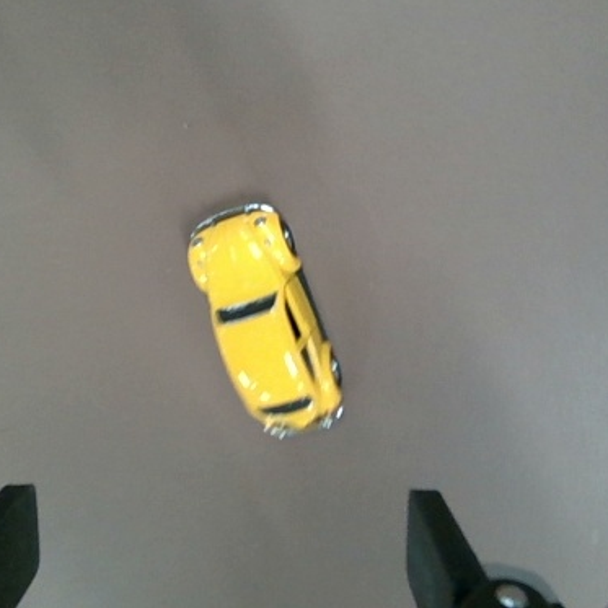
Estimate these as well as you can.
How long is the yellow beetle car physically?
about 0.110 m

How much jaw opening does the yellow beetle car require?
about 0.048 m

